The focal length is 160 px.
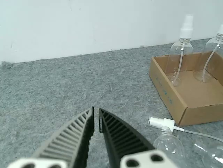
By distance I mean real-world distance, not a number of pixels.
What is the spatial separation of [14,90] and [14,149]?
0.637 feet

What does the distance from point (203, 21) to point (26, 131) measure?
0.700m

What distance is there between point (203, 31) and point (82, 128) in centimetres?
70.8

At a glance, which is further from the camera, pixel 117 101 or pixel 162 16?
pixel 162 16

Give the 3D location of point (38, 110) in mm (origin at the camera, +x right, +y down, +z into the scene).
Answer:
(-182, 62, 396)

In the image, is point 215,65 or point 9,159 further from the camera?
point 215,65

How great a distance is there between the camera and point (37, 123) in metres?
0.364

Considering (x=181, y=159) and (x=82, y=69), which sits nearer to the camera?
(x=181, y=159)

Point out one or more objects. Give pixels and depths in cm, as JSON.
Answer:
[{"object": "white wall", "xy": [87, 24], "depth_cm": 55.6}]

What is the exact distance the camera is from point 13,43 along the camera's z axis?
1.813 feet

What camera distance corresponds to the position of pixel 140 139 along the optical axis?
92mm

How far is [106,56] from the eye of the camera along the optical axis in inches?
22.39

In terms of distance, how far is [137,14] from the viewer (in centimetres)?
56.1

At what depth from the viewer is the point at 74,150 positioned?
0.085 m

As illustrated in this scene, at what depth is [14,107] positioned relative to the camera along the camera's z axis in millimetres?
406

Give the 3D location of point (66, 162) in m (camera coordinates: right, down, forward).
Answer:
(-0.021, 0.037, 0.077)

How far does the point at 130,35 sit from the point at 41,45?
0.334 meters

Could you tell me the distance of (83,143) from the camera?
0.095m
